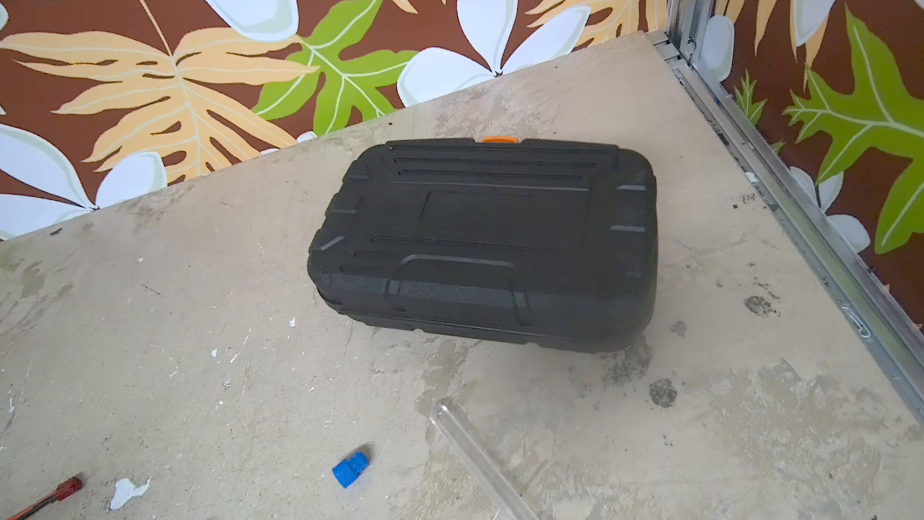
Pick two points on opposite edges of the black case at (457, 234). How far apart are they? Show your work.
Actual size ≈ 24.0 cm
Opposite edges: (324, 222), (657, 253)
Apparent size = √((657 - 324)² + (253 - 222)²) = 334 px
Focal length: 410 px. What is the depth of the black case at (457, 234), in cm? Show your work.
Distance = focal length · actual size / apparent size = 410 · 24.0 / 334 = 29.5 cm
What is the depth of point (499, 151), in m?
0.315
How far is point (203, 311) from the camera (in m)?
0.381
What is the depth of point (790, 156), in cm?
40.7
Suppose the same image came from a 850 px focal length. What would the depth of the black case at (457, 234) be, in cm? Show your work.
Distance = focal length · actual size / apparent size = 850 · 24.0 / 334 = 61.1 cm
